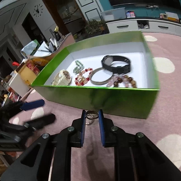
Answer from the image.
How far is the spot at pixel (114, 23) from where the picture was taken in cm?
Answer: approx. 121.6 centimeters
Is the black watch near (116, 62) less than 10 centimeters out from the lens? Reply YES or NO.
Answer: NO
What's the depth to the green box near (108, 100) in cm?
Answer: approx. 10.2 centimeters
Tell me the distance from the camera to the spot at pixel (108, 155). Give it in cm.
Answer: approx. 9.8 centimeters
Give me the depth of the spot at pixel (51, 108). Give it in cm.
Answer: approx. 21.5 centimeters
